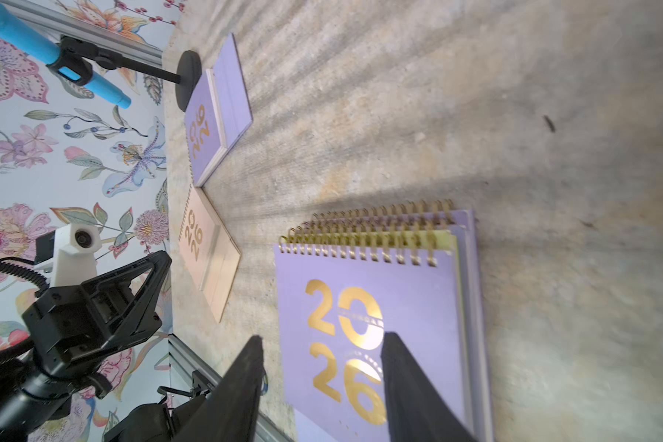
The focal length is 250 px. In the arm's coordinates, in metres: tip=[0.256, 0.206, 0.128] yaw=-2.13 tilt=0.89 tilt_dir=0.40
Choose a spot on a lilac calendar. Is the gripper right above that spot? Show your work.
Lilac calendar: pixel (343, 299)
Spot straight below the gripper: (399, 309)
Gap right in the picture ≈ -0.041 m
Gap up in the picture ≈ -0.004 m
Picture right, in the arm's axes = (cos(yaw), sin(yaw)) = (cos(-2.13), sin(-2.13)) = (-0.531, -0.848)
Picture up, in the arm's axes = (-sin(yaw), cos(yaw)) = (0.848, -0.531)
Move = gap right × picture right + gap up × picture up = -0.041 × (-0.531, -0.848) + (-0.004) × (0.848, -0.531) = (0.018, 0.037) m
Goal = tip + move = (0.256, 0.206) + (0.018, 0.037) = (0.274, 0.243) m
Length of the move = √(0.018² + 0.037²) = 0.041 m
Lined up (within 0.02 m)? 0.041 ≥ 0.02, so no
